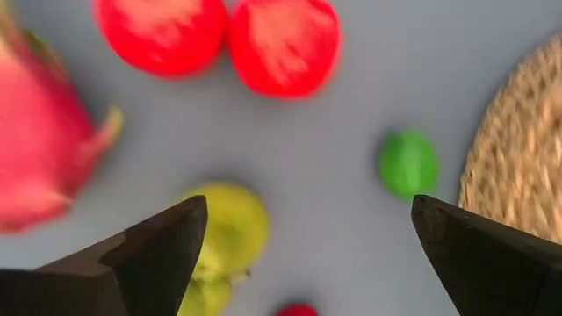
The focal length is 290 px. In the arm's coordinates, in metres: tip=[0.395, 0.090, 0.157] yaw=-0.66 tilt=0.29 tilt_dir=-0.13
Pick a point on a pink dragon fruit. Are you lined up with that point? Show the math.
Pink dragon fruit: at (35, 150)
Spot straight below the gripper: (253, 148)
Error right in the image ≈ -0.133 m
Error up in the image ≈ 0.015 m
Image right, in the arm's axes = (cos(yaw), sin(yaw)) = (cos(-0.66), sin(-0.66)) = (0.790, -0.613)
Image up, in the arm's axes = (-sin(yaw), cos(yaw)) = (0.613, 0.790)
Move = error right × image right + error up × image up = -0.133 × (0.790, -0.613) + 0.015 × (0.613, 0.790) = (-0.096, 0.093) m
Target = tip + move = (0.395, 0.090) + (-0.096, 0.093) = (0.299, 0.183) m
Length of the move = √((-0.096)² + 0.093²) = 0.134 m
Lined up (within 0.02 m)? 0.134 ≥ 0.02, so no
